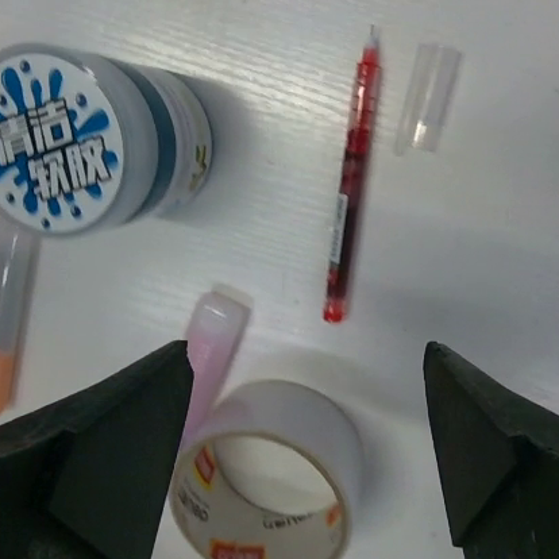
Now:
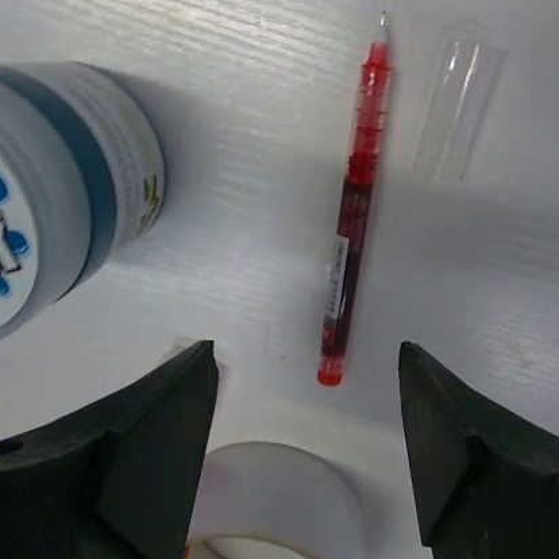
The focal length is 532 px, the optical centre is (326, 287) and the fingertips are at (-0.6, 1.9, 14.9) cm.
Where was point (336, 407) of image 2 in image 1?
[339, 344]
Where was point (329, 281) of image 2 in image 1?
[333, 231]
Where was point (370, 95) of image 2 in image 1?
[364, 85]
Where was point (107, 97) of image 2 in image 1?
[177, 88]
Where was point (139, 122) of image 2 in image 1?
[196, 107]
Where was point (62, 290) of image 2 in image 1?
[132, 210]
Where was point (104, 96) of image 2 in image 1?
[175, 87]
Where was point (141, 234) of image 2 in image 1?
[190, 193]
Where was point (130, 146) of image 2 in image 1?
[189, 119]
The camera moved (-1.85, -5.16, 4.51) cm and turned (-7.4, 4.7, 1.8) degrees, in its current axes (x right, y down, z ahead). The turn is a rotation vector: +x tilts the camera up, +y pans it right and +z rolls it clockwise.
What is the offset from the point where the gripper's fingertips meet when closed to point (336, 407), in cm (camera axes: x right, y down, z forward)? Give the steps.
Same point in image 1: (339, 344)
Lens distortion: small
Corrected for the turn = (339, 344) rotated by (7.4, -4.7, -1.8) degrees = (296, 275)
Disparity in y = 275 − 407 = -132 px
Pixels from centre = 275 − 287 = -12 px
Depth = (focal length × move down − pixels from centre × move ahead) / disparity = (532 × (-5.16) − (-12) × 4.51) / (-132) = (-2745.12 − (-54.12)) / (-132) = -2691 / (-132) = 20.4 cm
Right of the camera = (x − centre x) × depth / focal length = (336 − 326) × 20.4 / 532 = 0.4 cm
Down from the camera = (y − centre y) × depth / focal length = (407 − 287) × 20.4 / 532 = 4.6 cm
From the fingertips = (right, down, depth) − fingertips = (0.4, 4.6, 20.4) − (-0.6, 1.9, 14.9) = (1.0, 2.7, 5.5) cm
Would the fingertips close on that exact spot? no
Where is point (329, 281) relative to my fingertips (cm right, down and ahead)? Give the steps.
Same point in image 1: (333, 231)
Lens distortion: small
Corrected for the turn = (333, 231) rotated by (7.4, -4.7, -1.8) degrees = (286, 160)
Disparity in y = 160 − 281 = -121 px
Pixels from centre = 160 − 287 = -127 px
Depth = (focal length × move down − pixels from centre × move ahead) / disparity = (532 × (-5.16) − (-127) × 4.51) / (-121) = (-2745.12 − (-572.77)) / (-121) = -2172.35 / (-121) = 18.0 cm
Right of the camera = (x − centre x) × depth / focal length = (329 − 326) × 18.0 / 532 = 0.1 cm
Down from the camera = (y − centre y) × depth / focal length = (281 − 287) × 18.0 / 532 = -0.2 cm
From the fingertips = (right, down, depth) − fingertips = (0.1, -0.2, 18.0) − (-0.6, 1.9, 14.9) = (0.7, -2.1, 3.1) cm
Would the fingertips close on that exact spot? no
